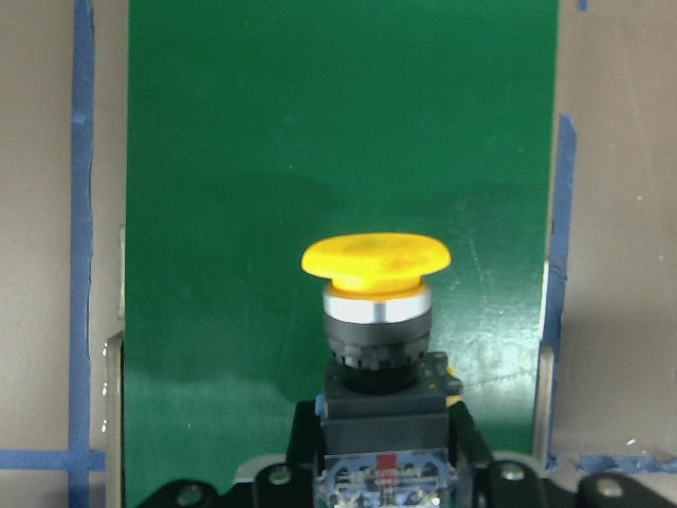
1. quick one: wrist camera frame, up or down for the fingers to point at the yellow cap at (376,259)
up
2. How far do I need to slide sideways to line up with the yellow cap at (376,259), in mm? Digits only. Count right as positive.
-3
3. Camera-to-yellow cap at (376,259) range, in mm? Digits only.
124
